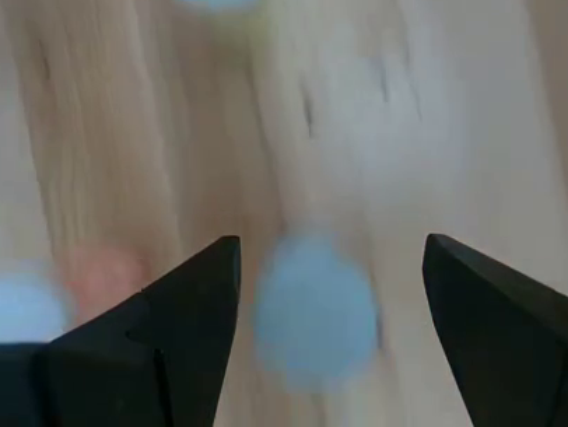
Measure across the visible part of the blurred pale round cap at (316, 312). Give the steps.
Actual span ≈ 2.8 cm
Edge pixels: (255, 312), (377, 312)
Apparent span = 377 − 255 = 122 px
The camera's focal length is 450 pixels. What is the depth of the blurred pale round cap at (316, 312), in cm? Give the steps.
Depth = focal length × actual span / apparent span = 450 × 2.8 / 122 = 10.3 cm
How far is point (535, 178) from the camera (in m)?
0.16
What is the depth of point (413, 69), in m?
0.16
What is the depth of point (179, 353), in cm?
6.6
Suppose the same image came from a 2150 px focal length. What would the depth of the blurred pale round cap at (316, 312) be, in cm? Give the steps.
Depth = focal length × actual span / apparent span = 2150 × 2.8 / 122 = 49.3 cm
